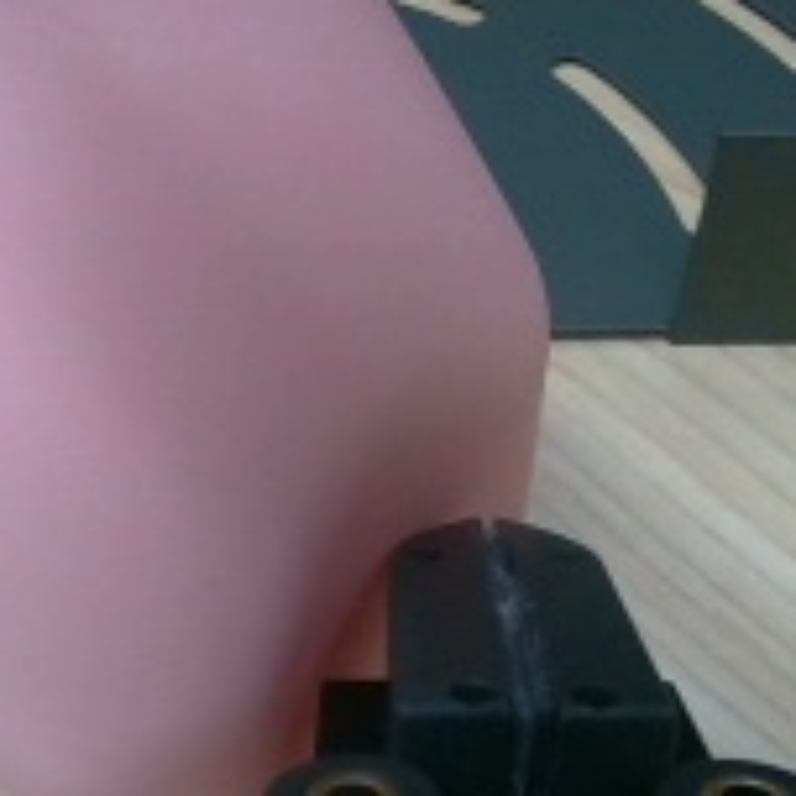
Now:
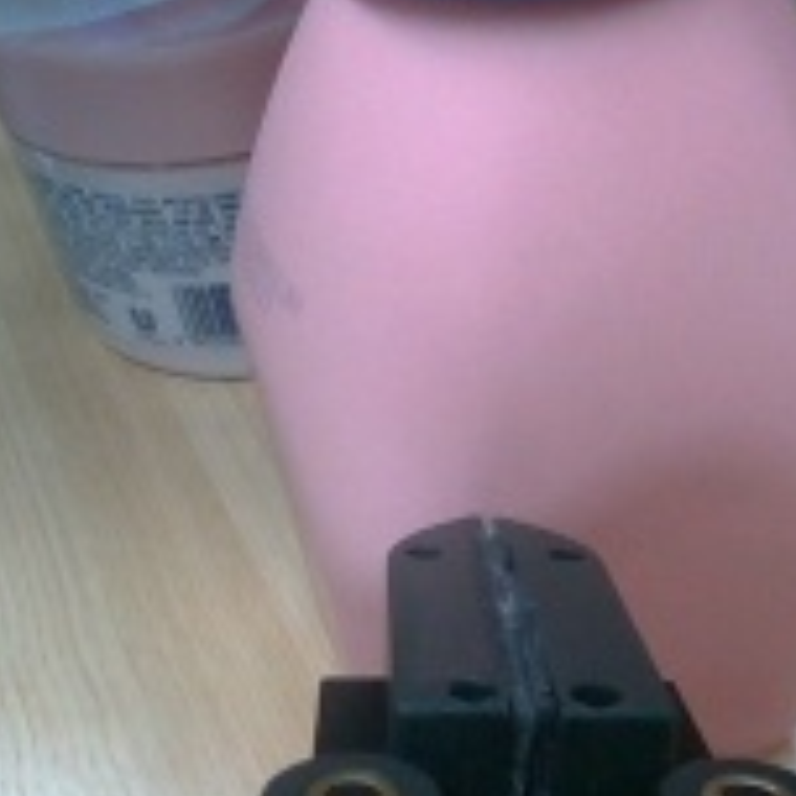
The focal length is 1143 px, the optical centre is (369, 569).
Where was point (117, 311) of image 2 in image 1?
out of view
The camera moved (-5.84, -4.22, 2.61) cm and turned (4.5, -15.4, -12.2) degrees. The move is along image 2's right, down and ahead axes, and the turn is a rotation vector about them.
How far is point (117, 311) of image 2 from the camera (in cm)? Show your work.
Match in image 1: out of view, so can't triangulate
Estimated depth ≈ 22.7 cm
